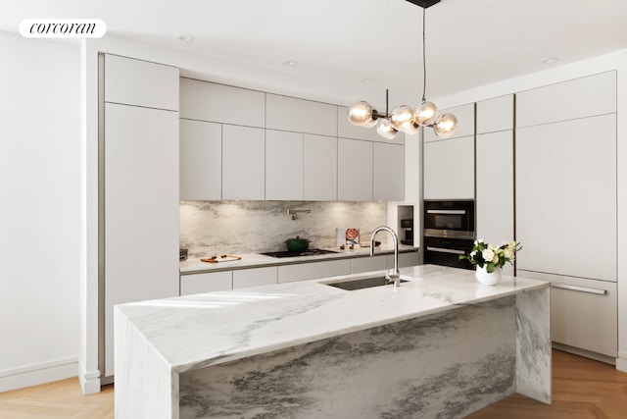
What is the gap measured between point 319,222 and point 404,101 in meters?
1.86

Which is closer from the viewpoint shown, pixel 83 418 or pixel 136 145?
pixel 83 418

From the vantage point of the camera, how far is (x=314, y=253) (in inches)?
180

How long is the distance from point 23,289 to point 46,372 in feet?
2.32

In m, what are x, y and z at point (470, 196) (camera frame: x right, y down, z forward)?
(1.81, -0.15, 4.73)

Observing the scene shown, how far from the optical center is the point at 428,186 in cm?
521

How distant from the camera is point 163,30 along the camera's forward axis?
124 inches

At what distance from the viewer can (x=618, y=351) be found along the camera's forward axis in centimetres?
359

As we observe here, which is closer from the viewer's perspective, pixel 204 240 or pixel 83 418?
pixel 83 418

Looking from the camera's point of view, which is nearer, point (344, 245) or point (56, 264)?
point (56, 264)

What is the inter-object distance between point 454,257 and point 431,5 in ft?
10.0

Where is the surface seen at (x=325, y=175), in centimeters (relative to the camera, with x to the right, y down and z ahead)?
(14, -39, 473)

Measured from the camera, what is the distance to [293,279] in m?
4.19

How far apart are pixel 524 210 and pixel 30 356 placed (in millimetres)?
4706

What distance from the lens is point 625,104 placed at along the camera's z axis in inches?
138

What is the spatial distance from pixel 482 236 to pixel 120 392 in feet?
12.7

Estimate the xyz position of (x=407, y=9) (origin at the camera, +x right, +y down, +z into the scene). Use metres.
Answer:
(0.63, -1.36, 2.79)

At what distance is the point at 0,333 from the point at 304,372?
8.76 feet

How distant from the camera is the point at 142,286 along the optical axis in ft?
11.1

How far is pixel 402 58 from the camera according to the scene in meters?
3.74

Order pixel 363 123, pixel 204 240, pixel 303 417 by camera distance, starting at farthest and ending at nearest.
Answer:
pixel 204 240 > pixel 363 123 > pixel 303 417

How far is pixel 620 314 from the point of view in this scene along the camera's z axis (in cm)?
357

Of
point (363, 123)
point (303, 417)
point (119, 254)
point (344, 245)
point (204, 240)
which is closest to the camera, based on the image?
point (303, 417)
